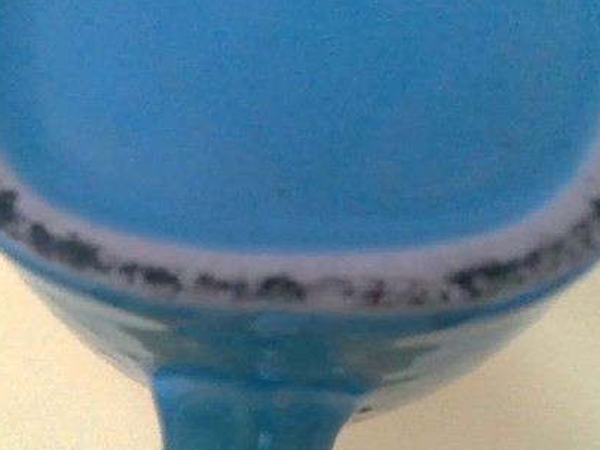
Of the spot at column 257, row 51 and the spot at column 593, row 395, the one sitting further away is the spot at column 593, row 395.
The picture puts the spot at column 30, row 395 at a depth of 8 in.
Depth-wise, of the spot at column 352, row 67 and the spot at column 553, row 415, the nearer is the spot at column 352, row 67.
